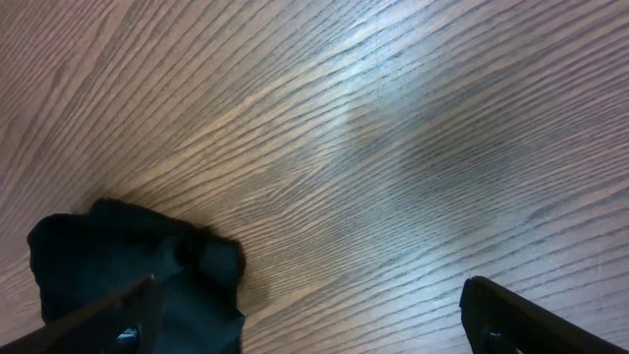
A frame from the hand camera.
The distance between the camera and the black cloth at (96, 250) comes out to 29.3 centimetres.
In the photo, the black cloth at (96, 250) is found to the left of the gripper.
